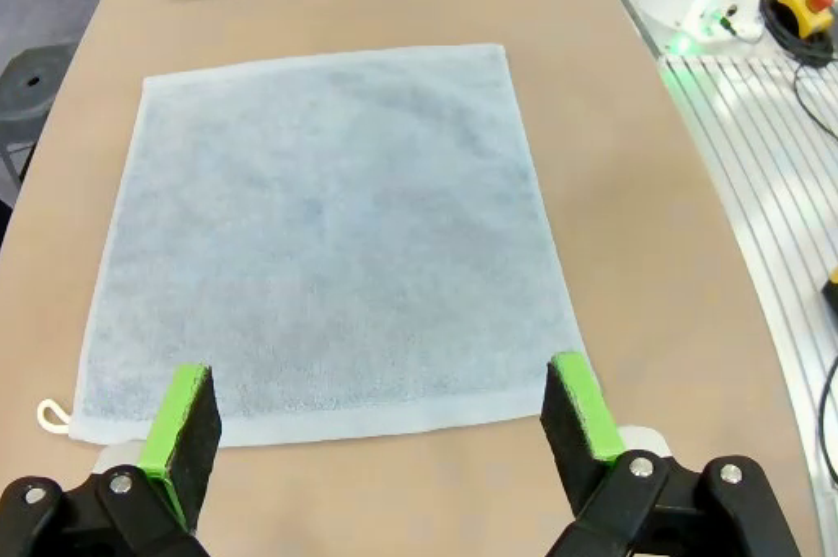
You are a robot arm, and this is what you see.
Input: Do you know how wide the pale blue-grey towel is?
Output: 338 mm
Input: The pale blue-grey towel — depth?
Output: 425 mm
